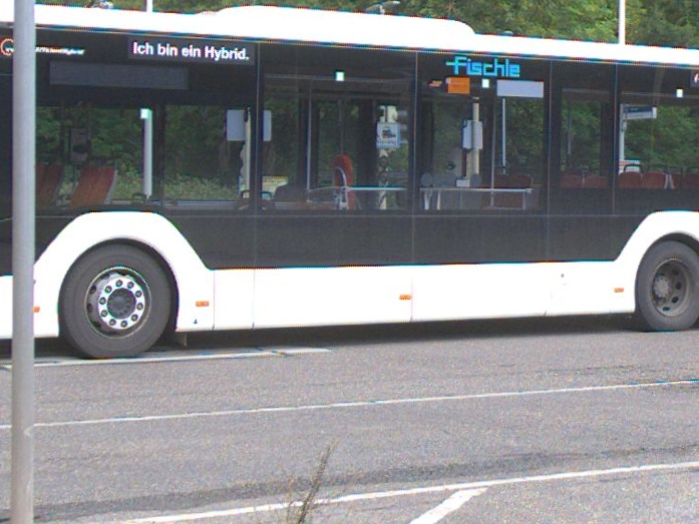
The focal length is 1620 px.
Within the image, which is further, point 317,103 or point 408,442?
point 317,103

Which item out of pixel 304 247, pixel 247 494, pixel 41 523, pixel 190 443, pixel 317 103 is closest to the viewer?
pixel 41 523

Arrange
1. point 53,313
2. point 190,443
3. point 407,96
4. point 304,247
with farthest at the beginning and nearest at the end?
point 407,96, point 304,247, point 53,313, point 190,443

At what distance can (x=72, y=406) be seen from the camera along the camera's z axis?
1139 cm

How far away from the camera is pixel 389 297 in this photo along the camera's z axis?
15352mm

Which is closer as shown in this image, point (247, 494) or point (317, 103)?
point (247, 494)

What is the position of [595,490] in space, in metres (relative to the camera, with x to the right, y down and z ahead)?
(1.22, 1.09, 8.03)

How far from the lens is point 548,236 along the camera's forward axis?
16051 millimetres

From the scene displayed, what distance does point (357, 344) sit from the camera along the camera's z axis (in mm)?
15659

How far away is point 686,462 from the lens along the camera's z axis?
29.1 ft

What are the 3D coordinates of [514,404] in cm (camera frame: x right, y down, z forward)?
(116, 96, 1140)

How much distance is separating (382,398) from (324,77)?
4.18m

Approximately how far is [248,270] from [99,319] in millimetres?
1374

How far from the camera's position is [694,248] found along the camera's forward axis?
55.8 ft

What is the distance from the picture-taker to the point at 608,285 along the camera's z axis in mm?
16454

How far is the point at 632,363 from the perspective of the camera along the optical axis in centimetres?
1391

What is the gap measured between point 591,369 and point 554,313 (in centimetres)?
258

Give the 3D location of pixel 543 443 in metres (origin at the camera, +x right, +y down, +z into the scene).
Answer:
(1.15, 1.02, 9.58)

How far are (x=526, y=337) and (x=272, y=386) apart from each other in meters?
4.46

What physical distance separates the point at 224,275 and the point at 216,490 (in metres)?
6.30

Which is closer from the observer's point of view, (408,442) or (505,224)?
(408,442)

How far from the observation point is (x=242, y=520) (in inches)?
291

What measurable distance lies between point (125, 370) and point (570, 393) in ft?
12.3
